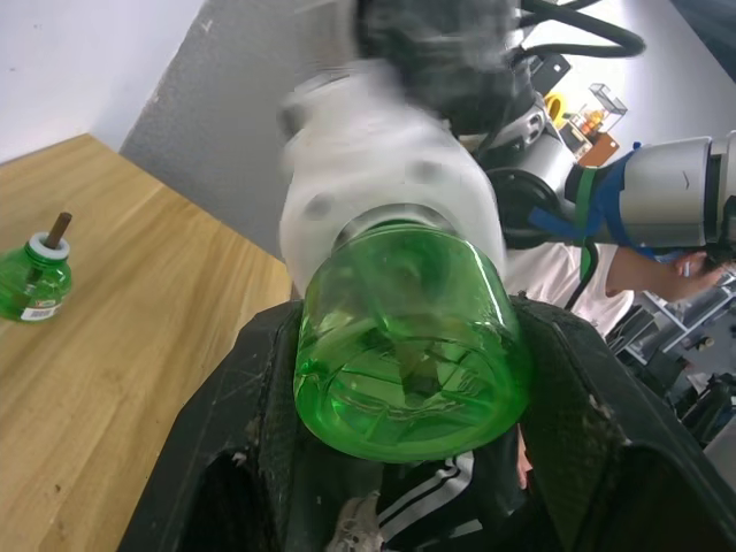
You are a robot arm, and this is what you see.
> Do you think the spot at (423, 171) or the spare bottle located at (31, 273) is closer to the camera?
Out of the spot at (423, 171) and the spare bottle located at (31, 273), closest to the camera is the spot at (423, 171).
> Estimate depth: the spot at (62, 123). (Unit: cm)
Measured from the camera, the spot at (62, 123) is 45.6 cm away.
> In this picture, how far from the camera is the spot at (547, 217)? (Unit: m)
Looking through the camera, the spot at (547, 217) is about 0.276 m away.
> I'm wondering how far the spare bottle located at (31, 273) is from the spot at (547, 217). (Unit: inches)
The spare bottle located at (31, 273) lies at a distance from the spot at (547, 217) of about 12.7 in.
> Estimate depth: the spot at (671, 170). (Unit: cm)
Relative to the camera, the spot at (671, 170) sits at a depth of 24.9 cm.
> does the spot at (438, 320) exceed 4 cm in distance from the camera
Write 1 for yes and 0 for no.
1
